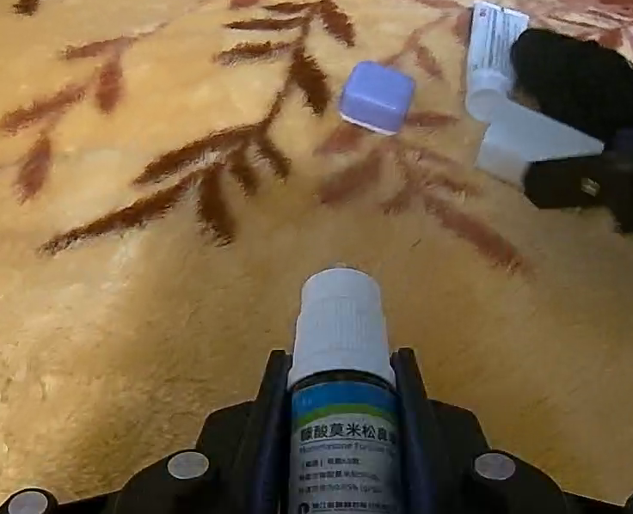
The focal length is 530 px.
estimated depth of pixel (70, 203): 0.191 metres
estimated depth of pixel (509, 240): 0.179 metres
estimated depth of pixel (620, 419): 0.120 metres
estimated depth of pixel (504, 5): 0.324 metres
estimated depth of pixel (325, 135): 0.229 metres
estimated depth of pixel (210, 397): 0.128 metres
